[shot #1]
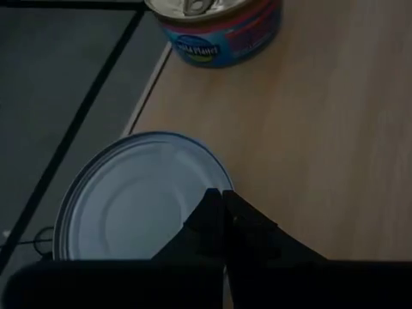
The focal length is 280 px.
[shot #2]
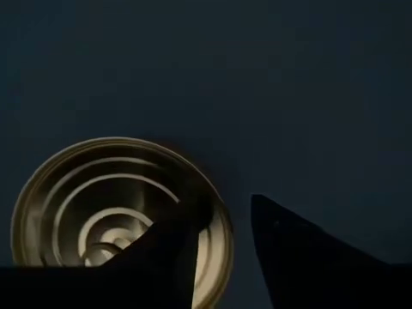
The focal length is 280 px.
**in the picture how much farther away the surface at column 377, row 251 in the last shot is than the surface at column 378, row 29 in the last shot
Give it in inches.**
0.9 inches.

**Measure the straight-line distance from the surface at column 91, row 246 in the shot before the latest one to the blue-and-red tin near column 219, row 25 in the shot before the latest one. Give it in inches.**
5.1 inches.

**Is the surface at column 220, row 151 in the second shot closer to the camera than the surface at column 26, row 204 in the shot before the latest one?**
Yes.

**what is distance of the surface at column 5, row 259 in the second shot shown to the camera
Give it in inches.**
6.2 inches.

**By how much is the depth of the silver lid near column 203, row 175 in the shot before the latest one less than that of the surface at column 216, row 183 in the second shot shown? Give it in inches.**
0.9 inches.

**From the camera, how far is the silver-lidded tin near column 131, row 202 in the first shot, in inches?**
5.1 inches.

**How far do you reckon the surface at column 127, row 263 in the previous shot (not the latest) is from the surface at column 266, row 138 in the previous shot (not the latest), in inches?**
4.9 inches.

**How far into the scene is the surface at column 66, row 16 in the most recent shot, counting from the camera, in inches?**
5.2 inches.

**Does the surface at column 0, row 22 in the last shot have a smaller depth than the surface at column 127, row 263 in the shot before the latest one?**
No.

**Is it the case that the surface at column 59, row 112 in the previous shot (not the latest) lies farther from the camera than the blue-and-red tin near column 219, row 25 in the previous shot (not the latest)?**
Yes.

